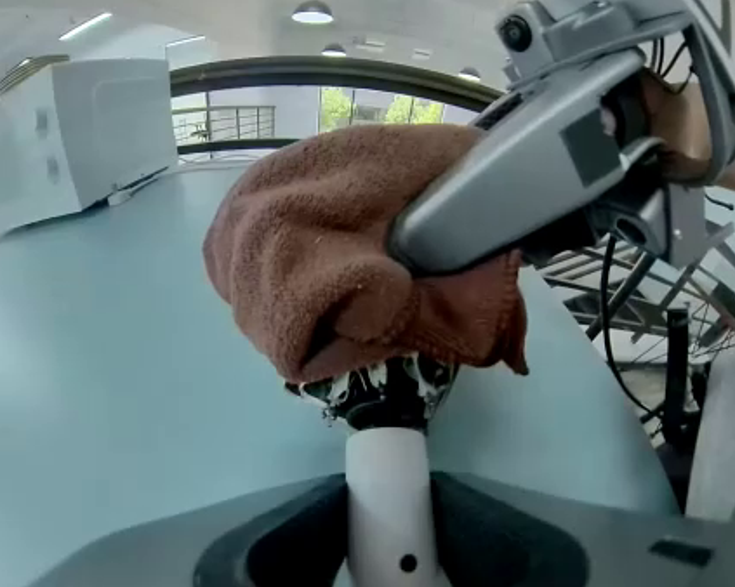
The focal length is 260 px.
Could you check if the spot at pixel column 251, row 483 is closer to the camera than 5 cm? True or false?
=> false
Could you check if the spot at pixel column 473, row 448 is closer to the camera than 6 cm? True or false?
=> false
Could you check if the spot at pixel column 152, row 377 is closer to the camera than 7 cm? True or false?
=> false
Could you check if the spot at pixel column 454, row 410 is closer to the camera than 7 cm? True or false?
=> false
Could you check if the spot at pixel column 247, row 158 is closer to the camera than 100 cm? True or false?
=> true
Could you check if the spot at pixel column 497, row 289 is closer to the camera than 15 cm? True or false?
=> true
